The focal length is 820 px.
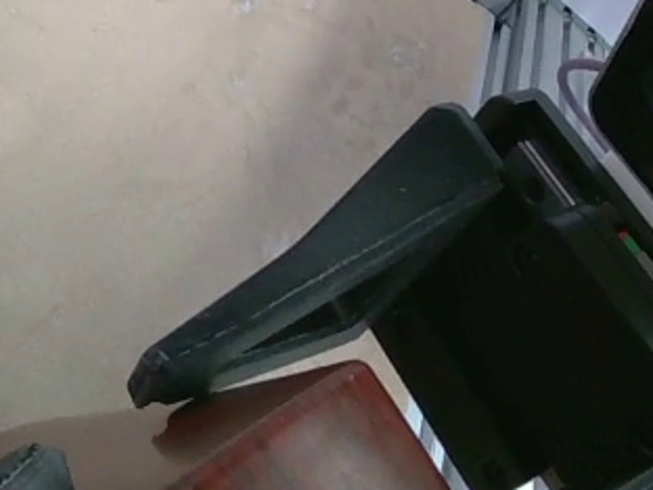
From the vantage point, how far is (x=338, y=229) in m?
0.147

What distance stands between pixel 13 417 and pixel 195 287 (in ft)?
0.305

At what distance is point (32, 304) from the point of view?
0.997 ft

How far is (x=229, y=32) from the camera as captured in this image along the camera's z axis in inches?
17.32

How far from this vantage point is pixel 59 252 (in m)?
0.321

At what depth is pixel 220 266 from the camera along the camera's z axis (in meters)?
0.362

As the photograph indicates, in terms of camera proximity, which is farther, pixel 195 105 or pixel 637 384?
pixel 195 105

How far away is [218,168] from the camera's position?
38.8 centimetres

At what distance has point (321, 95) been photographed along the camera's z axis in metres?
0.459

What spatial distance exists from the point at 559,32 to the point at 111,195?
0.463m

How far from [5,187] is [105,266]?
0.049 meters

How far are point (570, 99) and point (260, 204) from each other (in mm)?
328

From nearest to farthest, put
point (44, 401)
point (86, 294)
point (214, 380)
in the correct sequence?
point (214, 380)
point (44, 401)
point (86, 294)

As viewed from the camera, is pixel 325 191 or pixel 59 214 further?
pixel 325 191

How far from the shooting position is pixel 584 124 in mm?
613

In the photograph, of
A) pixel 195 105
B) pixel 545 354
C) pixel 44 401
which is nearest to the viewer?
pixel 545 354

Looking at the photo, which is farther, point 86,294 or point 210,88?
point 210,88

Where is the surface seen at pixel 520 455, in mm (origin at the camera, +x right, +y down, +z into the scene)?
(42, 45, 177)

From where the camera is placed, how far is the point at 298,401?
0.346 ft

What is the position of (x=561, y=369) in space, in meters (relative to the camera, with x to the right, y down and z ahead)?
(0.047, 0.025, 0.163)

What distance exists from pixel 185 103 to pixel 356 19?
0.166 m

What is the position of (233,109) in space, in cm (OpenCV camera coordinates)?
(-4.7, -6.9, 41.3)
